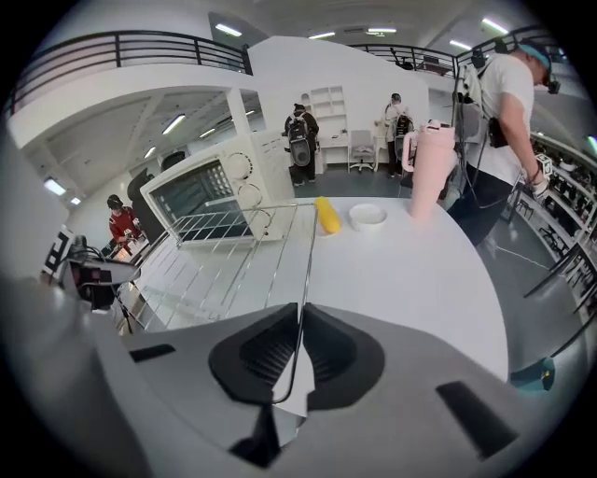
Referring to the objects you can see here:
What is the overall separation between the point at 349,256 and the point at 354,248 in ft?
0.089

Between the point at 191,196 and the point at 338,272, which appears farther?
the point at 191,196

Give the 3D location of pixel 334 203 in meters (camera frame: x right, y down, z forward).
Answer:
(0.126, -0.116, 0.488)

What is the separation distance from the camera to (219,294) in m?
0.284

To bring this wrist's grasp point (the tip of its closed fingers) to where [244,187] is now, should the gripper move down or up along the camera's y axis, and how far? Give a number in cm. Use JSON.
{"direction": "up", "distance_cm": 15.0}

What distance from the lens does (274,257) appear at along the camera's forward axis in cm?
34.6

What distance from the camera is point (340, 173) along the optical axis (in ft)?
9.645

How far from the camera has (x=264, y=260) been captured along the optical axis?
342mm

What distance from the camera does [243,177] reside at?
0.252 metres

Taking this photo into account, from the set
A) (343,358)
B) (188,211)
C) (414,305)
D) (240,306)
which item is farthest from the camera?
(188,211)

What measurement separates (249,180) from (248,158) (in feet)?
0.144

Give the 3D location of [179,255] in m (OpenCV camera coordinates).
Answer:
(-0.422, 0.071, 0.400)

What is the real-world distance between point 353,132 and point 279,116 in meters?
1.770

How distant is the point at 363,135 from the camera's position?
252.1cm

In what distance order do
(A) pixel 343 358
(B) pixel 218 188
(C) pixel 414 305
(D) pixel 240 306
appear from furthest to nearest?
(B) pixel 218 188
(D) pixel 240 306
(C) pixel 414 305
(A) pixel 343 358

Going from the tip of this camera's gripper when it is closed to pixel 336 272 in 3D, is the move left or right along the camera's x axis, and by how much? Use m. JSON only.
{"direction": "right", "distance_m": 0.083}

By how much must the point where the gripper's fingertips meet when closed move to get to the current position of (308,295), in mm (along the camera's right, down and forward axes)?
(24, 62, 146)

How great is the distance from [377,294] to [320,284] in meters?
0.109

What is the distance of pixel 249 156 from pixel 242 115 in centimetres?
339.5

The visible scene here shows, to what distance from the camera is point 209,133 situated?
3.677m

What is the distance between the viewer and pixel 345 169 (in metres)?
3.099

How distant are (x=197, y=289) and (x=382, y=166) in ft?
12.475

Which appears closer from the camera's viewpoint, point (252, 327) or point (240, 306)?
point (252, 327)

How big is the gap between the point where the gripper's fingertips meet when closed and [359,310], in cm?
16.8

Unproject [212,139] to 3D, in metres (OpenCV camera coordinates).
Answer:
(-3.037, -3.328, 3.830)

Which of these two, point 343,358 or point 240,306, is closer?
point 343,358

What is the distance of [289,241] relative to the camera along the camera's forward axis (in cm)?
38.0
